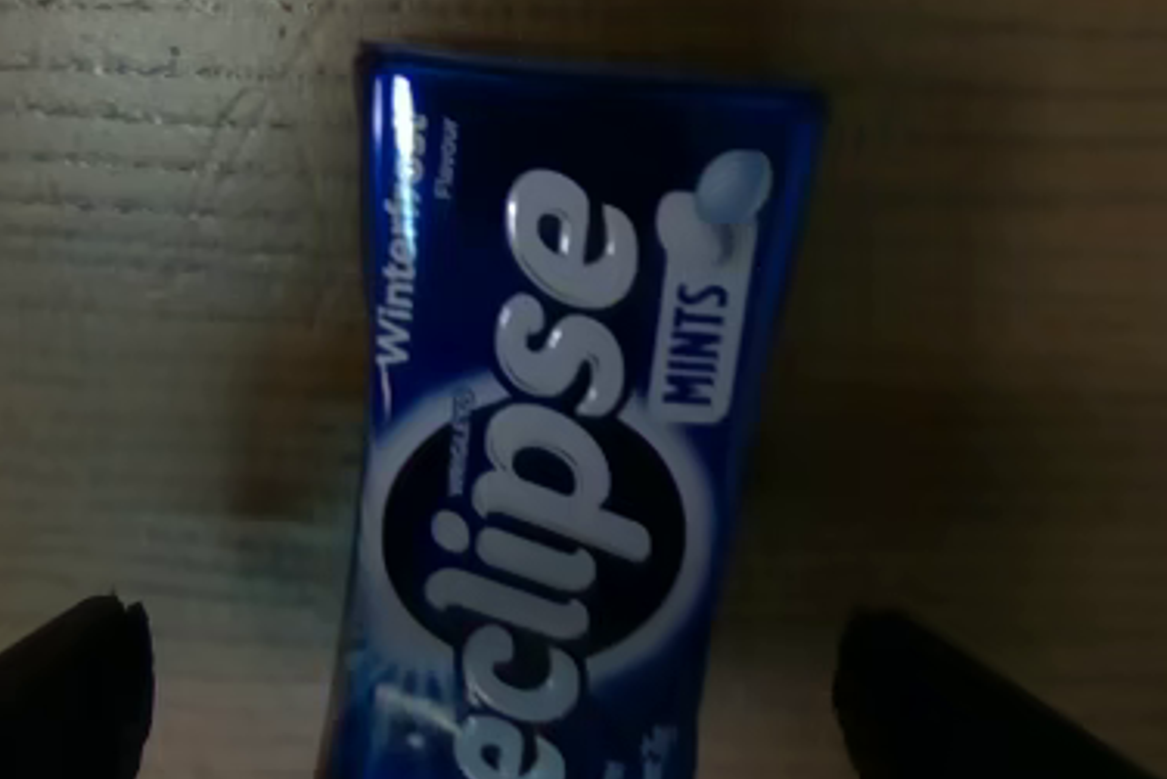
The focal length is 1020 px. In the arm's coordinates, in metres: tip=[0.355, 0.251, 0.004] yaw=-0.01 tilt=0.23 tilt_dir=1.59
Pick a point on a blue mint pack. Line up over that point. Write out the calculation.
Blue mint pack: at (575, 488)
Spot straight below the gripper: (509, 607)
Offset right in the image ≈ 0.006 m
Offset up in the image ≈ 0.017 m
Image right, in the arm's axes = (cos(yaw), sin(yaw)) = (cos(-0.01), sin(-0.01)) = (1.000, -0.010)
Image up, in the arm's axes = (-sin(yaw), cos(yaw)) = (0.010, 1.000)
Move = offset right · image right + offset up · image up = 0.006 · (1.000, -0.010) + 0.017 · (0.010, 1.000) = (0.006, 0.017) m
Goal = tip + move = (0.355, 0.251) + (0.006, 0.017) = (0.361, 0.268) m
Distance to move = √(0.006² + 0.017²) = 0.018 m
Lined up to begin with (within 0.02 m)? 0.018 < 0.02, so yes
